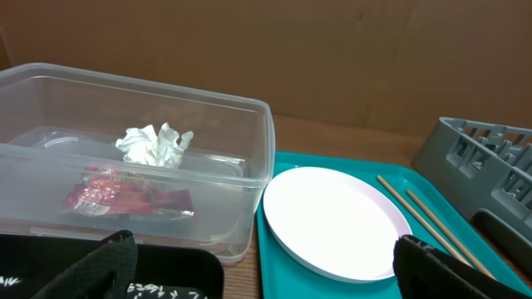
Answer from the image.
Prompt: Euclidean distance, fingertips → the red wrapper? No need to be exact.
Response: about 207 mm

Prompt: Compute the lateral displacement of the white tissue wad from the center of the fingertips. No need to be exact.
Response: left: 139 mm

Prompt: Is the white plate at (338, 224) right of the gripper or left of it?
Response: right

